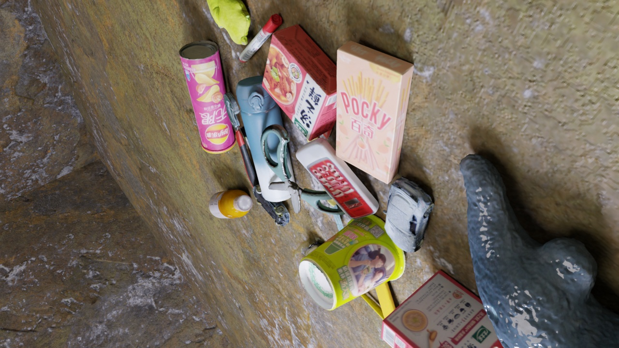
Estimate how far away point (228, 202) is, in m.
1.02
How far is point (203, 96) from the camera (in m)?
0.80
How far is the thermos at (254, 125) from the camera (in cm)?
73.2
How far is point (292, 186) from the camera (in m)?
0.67
